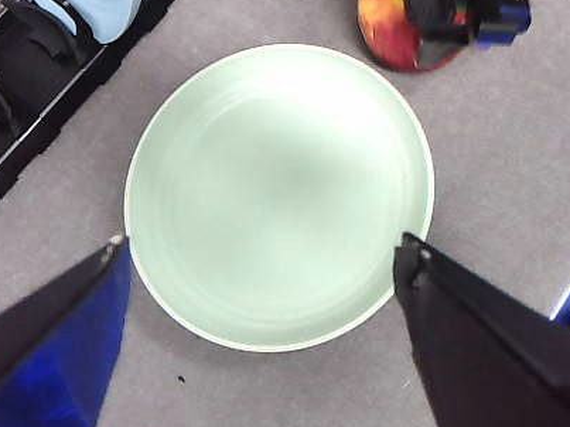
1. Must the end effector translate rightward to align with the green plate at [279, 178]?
Yes.
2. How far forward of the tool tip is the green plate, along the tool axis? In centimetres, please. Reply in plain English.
28.0 centimetres ahead.
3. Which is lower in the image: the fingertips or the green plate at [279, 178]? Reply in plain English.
In the image, the fingertips appear lower than the green plate at [279, 178].
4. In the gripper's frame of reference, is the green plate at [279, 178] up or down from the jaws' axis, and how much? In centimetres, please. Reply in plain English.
Go 11.4 centimetres down.
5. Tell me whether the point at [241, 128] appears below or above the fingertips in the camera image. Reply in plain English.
In the camera image, the point at [241, 128] is above the fingertips.
